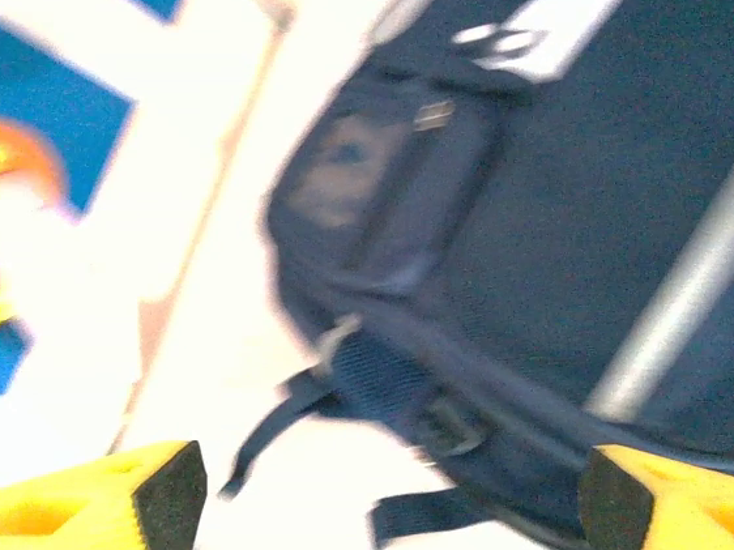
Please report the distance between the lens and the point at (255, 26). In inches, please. About 32.0 in.
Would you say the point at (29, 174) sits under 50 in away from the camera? Yes.
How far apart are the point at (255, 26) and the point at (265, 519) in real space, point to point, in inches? About 28.2 in.
